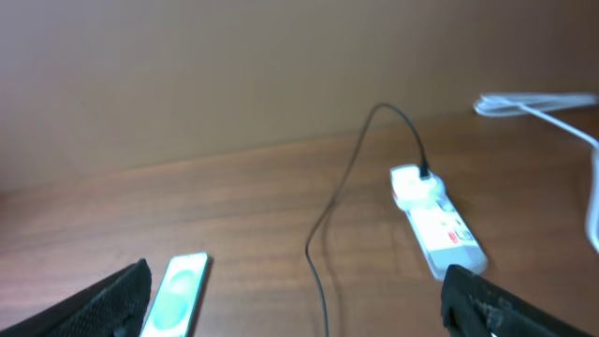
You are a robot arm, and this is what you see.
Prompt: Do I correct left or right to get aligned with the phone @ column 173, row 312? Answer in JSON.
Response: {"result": "left"}

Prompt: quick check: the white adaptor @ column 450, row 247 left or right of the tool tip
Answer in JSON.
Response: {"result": "right"}

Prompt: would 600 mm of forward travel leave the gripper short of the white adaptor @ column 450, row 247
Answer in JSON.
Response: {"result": false}

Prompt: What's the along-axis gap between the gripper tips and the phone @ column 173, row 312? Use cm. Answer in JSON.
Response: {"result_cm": 22.1}

